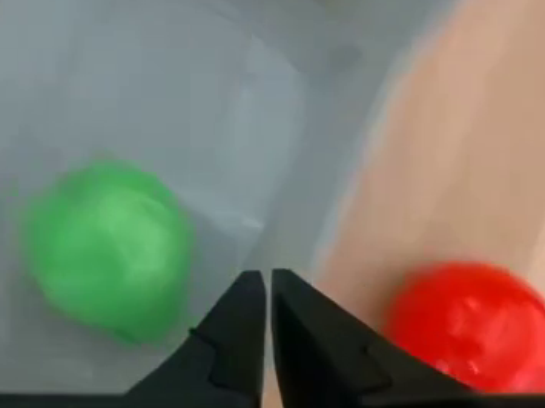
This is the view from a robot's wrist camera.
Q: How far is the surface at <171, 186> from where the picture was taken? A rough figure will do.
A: About 0.18 metres.
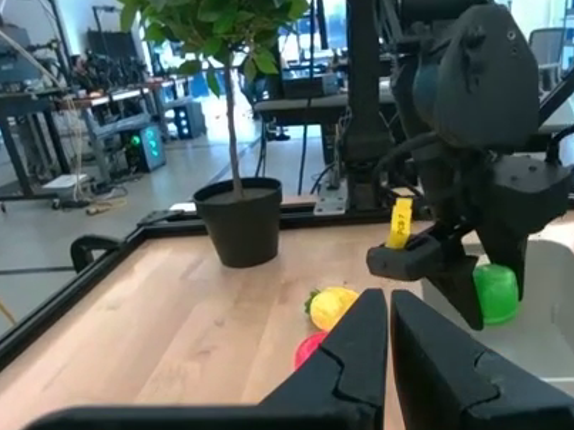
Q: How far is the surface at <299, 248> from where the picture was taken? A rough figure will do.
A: About 0.67 metres.
